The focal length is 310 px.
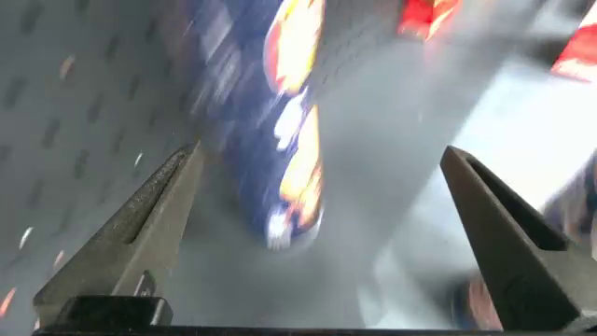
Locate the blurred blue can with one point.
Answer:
(284, 121)

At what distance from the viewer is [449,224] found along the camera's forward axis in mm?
231

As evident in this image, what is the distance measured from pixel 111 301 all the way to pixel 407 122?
0.962ft

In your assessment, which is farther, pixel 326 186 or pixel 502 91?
pixel 502 91

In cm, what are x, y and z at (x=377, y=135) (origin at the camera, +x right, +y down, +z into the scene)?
(7.6, -3.4, 29.2)

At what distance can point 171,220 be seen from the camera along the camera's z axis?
9.7 cm

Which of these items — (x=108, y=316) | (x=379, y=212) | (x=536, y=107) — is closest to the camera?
(x=108, y=316)

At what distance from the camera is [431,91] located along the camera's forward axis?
34.2 cm

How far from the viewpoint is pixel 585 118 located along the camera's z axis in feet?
1.021

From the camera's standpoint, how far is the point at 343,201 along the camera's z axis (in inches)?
9.61

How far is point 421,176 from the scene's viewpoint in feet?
0.839

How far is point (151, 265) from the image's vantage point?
84 millimetres

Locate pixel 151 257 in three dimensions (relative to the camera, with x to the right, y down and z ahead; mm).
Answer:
(-40, 24, 83)

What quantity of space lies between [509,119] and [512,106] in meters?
0.026

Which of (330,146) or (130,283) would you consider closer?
(130,283)

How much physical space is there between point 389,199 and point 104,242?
20.5 centimetres

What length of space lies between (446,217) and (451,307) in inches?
2.65

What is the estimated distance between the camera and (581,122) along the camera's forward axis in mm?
306
